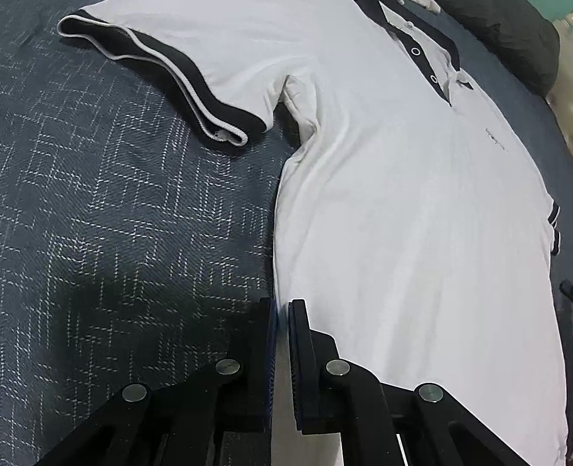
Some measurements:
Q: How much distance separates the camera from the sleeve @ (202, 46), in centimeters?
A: 14.5
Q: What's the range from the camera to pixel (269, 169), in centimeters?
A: 15.6
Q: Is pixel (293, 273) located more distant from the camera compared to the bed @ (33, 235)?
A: Yes.
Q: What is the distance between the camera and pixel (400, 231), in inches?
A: 7.1
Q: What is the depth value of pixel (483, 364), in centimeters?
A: 18.7
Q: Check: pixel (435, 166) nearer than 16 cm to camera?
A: No.
